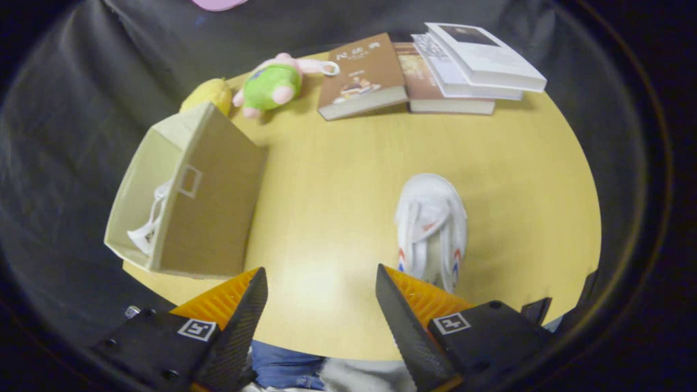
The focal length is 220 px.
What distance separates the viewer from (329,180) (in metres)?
0.364

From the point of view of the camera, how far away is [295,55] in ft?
2.184

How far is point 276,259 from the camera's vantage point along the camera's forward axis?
0.325 m

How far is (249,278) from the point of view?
123 mm

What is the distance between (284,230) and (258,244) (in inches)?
2.12

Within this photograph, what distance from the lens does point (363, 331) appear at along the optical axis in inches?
10.40

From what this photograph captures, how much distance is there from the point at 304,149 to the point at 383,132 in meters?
0.148

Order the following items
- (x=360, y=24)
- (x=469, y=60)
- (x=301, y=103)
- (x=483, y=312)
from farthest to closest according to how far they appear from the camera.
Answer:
(x=360, y=24) > (x=301, y=103) > (x=469, y=60) > (x=483, y=312)

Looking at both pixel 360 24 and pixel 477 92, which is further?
pixel 360 24

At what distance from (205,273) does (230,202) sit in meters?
0.129

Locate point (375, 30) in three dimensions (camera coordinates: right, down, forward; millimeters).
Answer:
(116, -643, 558)

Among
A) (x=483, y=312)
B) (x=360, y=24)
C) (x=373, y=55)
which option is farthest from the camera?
(x=360, y=24)

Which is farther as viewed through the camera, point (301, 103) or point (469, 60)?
point (301, 103)

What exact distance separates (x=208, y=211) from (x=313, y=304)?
21.3cm

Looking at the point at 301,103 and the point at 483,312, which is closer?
the point at 483,312

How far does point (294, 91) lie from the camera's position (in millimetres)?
376

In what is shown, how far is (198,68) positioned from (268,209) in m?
0.860

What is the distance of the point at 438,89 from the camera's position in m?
0.341

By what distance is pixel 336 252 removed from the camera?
12.45 inches

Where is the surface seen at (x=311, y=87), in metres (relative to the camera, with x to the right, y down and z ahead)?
(-0.081, -0.294, 0.467)

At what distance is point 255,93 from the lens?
14.81 inches

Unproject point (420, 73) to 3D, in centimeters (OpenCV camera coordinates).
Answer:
(15.3, -27.7, 36.7)

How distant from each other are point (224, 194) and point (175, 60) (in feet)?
2.909
